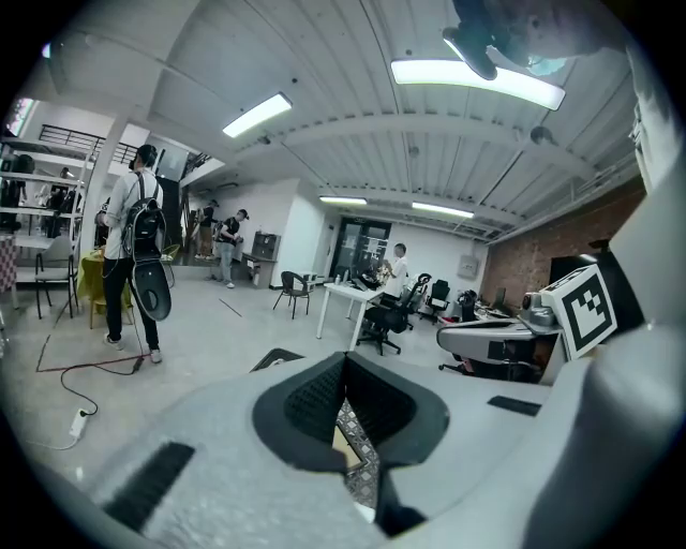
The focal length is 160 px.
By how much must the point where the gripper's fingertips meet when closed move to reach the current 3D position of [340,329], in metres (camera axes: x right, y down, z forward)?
(-0.033, 0.869, 2.378)

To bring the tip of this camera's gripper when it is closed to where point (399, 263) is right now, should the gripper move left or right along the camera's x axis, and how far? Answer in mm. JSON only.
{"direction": "right", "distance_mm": 900}

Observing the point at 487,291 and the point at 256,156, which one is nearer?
the point at 256,156

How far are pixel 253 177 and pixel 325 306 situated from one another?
13.655 feet

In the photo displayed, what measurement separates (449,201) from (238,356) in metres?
4.247

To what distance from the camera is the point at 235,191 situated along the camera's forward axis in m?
4.394

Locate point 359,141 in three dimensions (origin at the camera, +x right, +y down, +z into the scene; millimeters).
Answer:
(262, -1938, 1988)

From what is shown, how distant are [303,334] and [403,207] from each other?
3738 mm

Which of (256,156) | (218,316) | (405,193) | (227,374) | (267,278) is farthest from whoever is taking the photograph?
(267,278)

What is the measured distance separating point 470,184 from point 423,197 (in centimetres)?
100.5

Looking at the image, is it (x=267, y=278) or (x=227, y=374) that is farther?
(x=267, y=278)

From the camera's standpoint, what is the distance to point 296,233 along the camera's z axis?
12.855 ft

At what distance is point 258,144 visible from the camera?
228.0cm

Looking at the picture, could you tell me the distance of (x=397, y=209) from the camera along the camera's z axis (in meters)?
3.921

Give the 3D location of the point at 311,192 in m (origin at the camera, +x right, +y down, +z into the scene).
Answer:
(-0.808, -2.115, 3.984)

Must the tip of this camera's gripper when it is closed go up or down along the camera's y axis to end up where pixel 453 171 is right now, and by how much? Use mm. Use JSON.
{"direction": "up", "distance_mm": 1640}

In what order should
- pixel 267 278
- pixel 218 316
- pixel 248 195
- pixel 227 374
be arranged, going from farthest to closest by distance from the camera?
pixel 248 195, pixel 267 278, pixel 218 316, pixel 227 374

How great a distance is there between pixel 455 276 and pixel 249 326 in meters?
5.014

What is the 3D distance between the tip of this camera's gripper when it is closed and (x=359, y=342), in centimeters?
224.9

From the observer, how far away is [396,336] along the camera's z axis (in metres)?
2.667

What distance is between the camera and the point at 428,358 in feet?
6.731

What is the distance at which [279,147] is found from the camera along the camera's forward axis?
83.54 inches

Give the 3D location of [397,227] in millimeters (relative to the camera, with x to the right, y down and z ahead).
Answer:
(1702, -1367, 4731)

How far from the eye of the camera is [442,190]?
2656 millimetres

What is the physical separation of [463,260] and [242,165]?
20.711 ft

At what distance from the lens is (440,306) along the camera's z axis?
3786 mm
